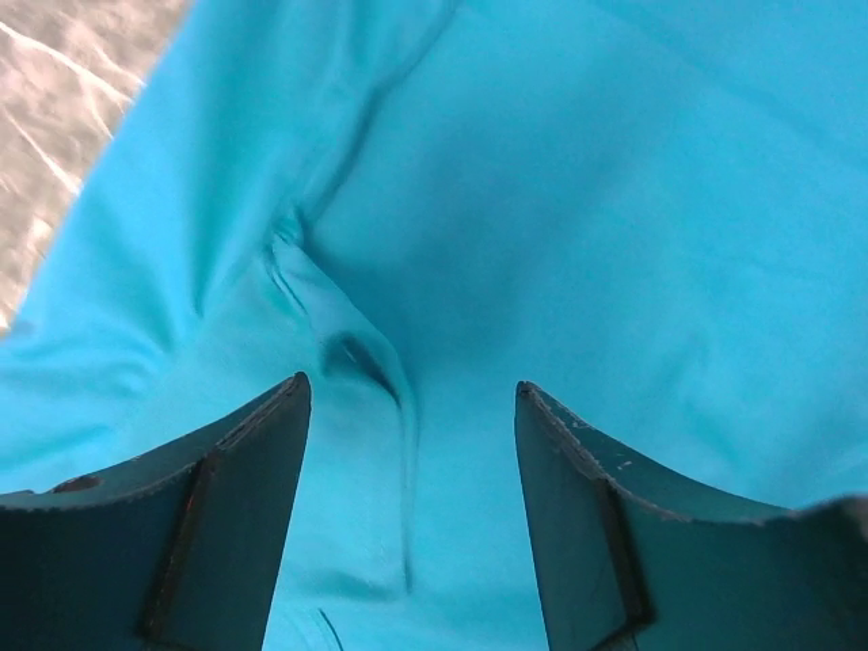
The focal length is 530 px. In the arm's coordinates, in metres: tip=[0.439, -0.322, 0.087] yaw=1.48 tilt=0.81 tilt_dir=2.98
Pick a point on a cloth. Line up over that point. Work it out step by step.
Cloth: at (612, 204)
Spot straight below the gripper: (406, 360)
Error right in the picture ≈ 0.083 m
Error up in the picture ≈ 0.064 m
Picture right, in the arm's axes = (cos(yaw), sin(yaw)) = (cos(1.48), sin(1.48)) = (0.091, 0.996)
Picture up, in the arm's axes = (-sin(yaw), cos(yaw)) = (-0.996, 0.091)
Move = error right * picture right + error up * picture up = 0.083 * (0.091, 0.996) + 0.064 * (-0.996, 0.091) = (-0.056, 0.088) m
Target = tip + move = (0.439, -0.322) + (-0.056, 0.088) = (0.383, -0.234) m
Length of the move = sqrt((-0.056)^2 + 0.088^2) = 0.104 m
Lined up before the move (within 0.02 m)? 0.104 >= 0.02, so no
